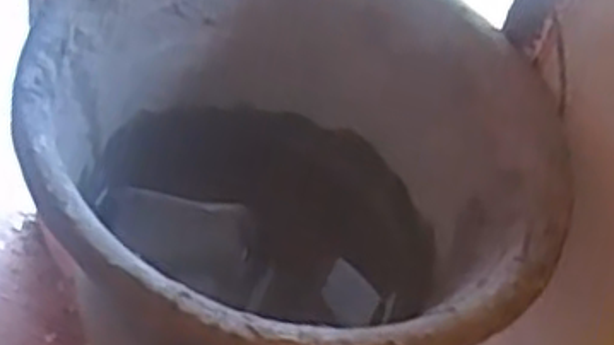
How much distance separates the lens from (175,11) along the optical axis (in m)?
0.542

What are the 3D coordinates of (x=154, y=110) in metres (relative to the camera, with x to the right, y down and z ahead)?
(-0.084, -0.035, 0.579)

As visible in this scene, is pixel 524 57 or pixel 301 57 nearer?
pixel 524 57

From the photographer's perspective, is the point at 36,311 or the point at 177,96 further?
the point at 36,311

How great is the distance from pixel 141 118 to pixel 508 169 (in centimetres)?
19.8

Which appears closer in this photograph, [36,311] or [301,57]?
[301,57]

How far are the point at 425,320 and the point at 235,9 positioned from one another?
22.7 centimetres

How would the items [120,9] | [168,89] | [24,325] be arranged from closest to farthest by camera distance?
[120,9] < [168,89] < [24,325]

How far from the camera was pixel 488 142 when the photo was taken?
0.565 meters

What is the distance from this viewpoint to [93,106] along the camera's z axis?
0.523 meters

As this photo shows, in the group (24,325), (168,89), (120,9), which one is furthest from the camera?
(24,325)

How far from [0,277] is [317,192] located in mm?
1167

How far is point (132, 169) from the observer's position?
58.4 cm

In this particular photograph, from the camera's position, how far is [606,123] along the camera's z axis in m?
0.525

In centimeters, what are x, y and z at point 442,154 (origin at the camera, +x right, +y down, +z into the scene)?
(7.2, -1.0, 58.2)

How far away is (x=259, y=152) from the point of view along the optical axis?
617mm

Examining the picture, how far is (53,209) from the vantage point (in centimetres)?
40.7

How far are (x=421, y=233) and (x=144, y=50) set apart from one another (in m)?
0.185

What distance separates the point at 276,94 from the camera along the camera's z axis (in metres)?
0.601

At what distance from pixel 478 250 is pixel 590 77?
0.322 ft

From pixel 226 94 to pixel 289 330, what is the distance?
23.1cm

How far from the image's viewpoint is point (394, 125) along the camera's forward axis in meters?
0.589

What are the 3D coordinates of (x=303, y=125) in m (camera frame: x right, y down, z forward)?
(-0.002, -0.027, 0.606)
